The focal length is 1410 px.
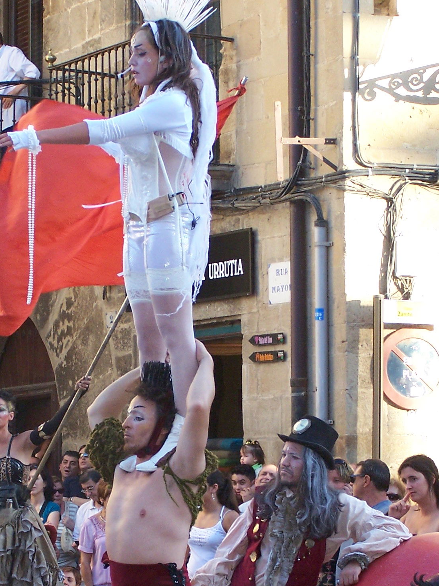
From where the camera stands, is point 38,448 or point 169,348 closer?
point 169,348

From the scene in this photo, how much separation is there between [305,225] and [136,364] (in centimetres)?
234

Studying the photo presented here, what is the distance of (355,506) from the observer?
6125 millimetres

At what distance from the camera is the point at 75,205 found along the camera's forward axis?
7200 millimetres

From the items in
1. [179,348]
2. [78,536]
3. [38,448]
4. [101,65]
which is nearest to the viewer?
[179,348]

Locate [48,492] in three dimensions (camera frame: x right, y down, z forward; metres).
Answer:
(-1.38, 1.61, 11.27)

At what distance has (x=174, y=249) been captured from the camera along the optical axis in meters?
4.75

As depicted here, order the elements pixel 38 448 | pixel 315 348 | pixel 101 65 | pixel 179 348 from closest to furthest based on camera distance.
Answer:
pixel 179 348
pixel 38 448
pixel 315 348
pixel 101 65

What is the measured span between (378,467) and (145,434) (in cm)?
308

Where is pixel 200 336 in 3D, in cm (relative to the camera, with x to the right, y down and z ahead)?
(-18, 41, 1326)

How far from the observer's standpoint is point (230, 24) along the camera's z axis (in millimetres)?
12944

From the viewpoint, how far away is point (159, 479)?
4886 mm

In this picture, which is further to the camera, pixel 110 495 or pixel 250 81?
pixel 250 81

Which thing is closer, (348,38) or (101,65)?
(348,38)

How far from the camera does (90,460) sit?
16.8 ft

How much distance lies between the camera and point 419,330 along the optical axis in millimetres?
11787

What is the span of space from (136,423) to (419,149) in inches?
299

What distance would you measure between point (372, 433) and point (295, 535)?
554cm

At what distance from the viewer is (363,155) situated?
11.9m

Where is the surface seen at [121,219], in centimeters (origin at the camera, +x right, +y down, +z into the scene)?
(-49, -36, 697)

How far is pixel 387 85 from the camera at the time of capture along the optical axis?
1200 centimetres

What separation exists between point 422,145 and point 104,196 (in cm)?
547

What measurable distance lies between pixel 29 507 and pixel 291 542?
1967 millimetres
